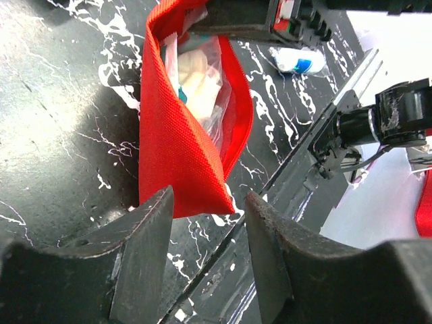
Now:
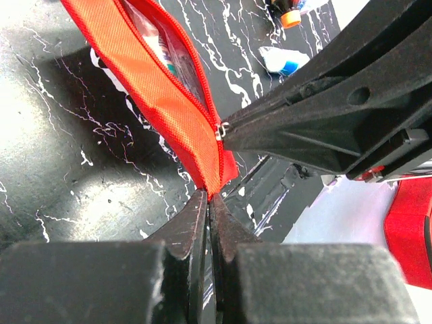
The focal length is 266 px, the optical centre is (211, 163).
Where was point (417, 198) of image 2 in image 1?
out of view
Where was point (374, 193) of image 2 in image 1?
[402, 186]
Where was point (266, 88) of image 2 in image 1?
[280, 88]
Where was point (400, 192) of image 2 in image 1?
[428, 183]
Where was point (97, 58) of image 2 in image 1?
[106, 77]
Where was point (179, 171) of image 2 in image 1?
hidden
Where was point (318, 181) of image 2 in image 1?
[342, 179]
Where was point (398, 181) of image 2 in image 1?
[425, 172]
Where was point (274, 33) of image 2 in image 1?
hidden
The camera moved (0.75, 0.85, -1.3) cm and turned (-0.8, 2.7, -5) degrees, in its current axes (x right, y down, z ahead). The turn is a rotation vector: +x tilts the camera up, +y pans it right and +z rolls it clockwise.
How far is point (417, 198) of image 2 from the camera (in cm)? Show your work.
In image 1: out of view, so can't triangulate
Depth ≈ 67.9 cm
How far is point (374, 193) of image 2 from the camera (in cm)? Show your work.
In image 1: (402, 186)
Lens distortion: small
Corrected for the turn = (402, 186) rotated by (0.8, -2.7, 5) degrees = (381, 197)
Shift in x = 381 - 374 = 7 px, too small to triangulate
Depth ≈ 65.1 cm
